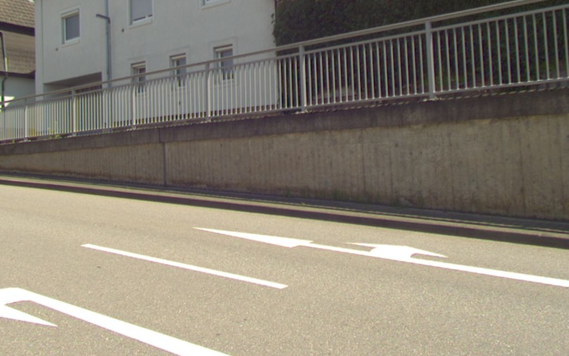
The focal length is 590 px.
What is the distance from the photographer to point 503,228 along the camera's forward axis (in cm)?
823

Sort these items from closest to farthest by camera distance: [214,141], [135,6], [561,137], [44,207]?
[561,137], [44,207], [214,141], [135,6]

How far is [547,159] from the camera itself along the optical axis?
8556 mm

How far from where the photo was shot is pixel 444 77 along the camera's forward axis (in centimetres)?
1615

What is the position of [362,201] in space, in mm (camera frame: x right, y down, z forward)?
(1289, 365, 10247)

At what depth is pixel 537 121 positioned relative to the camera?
862 cm

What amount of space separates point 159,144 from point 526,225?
7.68 metres

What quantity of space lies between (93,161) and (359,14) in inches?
336

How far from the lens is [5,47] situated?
28.8 metres

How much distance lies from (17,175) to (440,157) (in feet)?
41.3

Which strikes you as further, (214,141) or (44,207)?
(214,141)

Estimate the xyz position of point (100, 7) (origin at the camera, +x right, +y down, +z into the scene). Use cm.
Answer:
(-776, -697, 2376)

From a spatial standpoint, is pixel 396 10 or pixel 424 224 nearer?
pixel 424 224

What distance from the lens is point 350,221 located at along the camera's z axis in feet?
29.9

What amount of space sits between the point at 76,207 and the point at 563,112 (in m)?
8.50

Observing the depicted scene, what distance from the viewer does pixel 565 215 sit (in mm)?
8462

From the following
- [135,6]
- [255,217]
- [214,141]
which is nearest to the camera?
[255,217]

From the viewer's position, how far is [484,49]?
15.4 metres

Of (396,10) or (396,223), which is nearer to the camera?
(396,223)

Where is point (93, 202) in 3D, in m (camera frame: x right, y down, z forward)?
(-3.95, 0.51, 11.93)

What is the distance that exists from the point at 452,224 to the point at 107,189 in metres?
7.76

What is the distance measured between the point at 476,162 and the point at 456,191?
524 millimetres

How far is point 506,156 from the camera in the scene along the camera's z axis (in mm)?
8894
